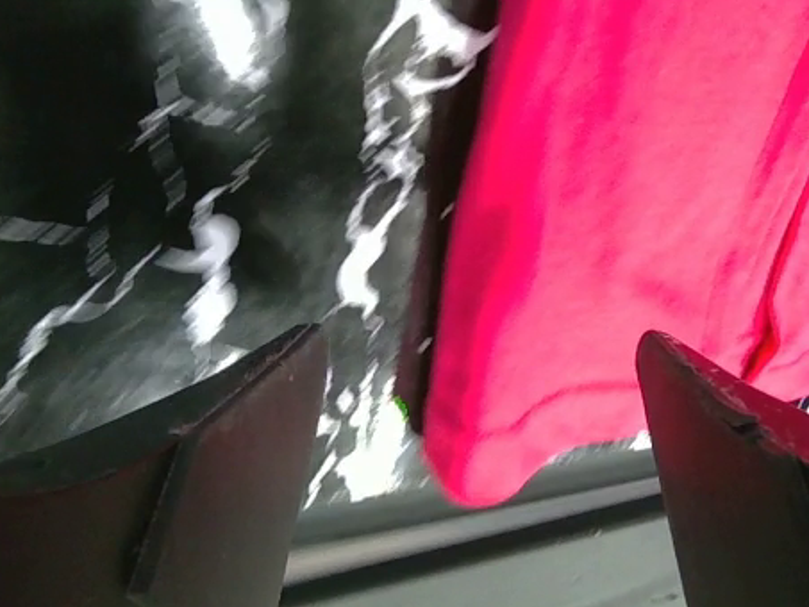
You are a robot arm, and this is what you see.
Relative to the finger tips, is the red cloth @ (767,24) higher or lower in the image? Higher.
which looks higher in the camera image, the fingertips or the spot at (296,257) The spot at (296,257).
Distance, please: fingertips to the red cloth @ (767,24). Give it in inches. Approximately 4.7 inches.
